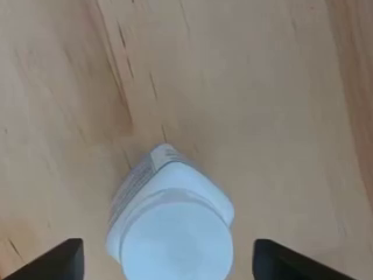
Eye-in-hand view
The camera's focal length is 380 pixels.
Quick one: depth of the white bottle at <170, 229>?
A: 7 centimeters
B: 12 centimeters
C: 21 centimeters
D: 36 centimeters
B
